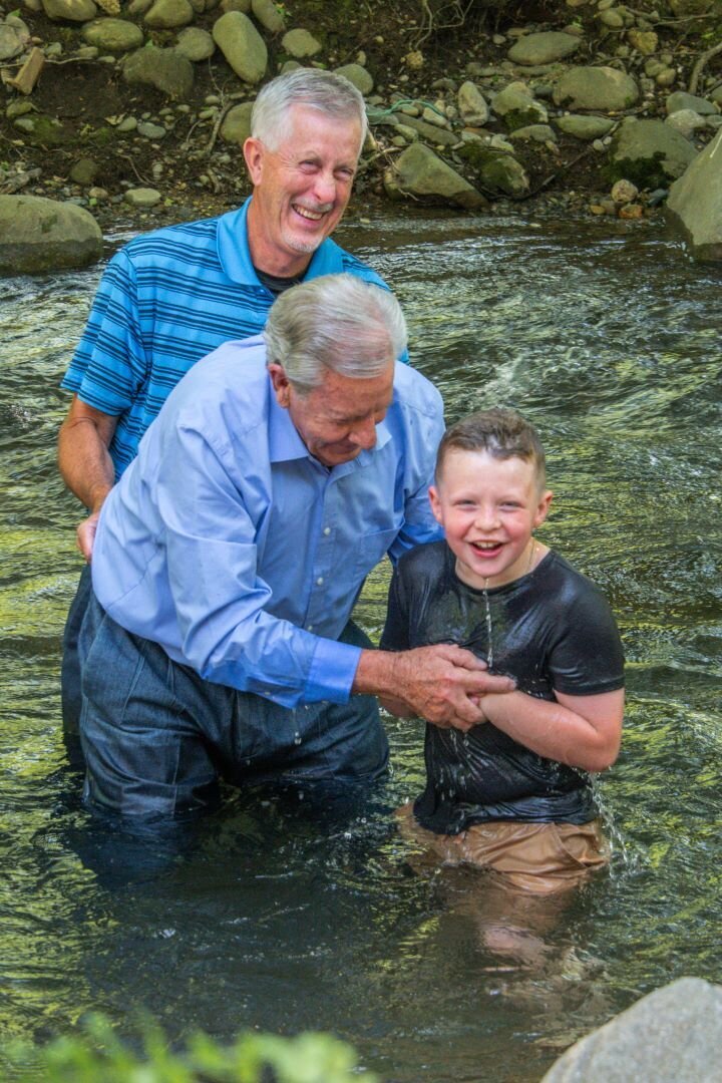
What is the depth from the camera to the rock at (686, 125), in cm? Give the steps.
Opposite edges: (665, 119), (706, 124)
True size across the line of sight ≈ 36.4 cm
Apparent size = sqrt((706 - 665)^2 + (124 - 119)^2) = 41 px
Focal length ≈ 1440 px
Distance = focal length * true size / apparent size = 1440 * 36.4 / 41 = 1278.4 cm
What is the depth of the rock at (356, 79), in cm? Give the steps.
Opposite edges: (339, 67), (371, 92)
True size across the line of sight ≈ 37.8 cm
Apparent size = sqrt((371 - 339)^2 + (92 - 67)^2) = 41 px
Distance = focal length * true size / apparent size = 1440 * 37.8 / 41 = 1327.6 cm
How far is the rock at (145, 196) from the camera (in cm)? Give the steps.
Opposite edges: (124, 197), (161, 197)
True size across the line of sight ≈ 31.8 cm
Apparent size = 161 - 124 = 37 px
Distance = focal length * true size / apparent size = 1440 * 31.8 / 37 = 1237.6 cm
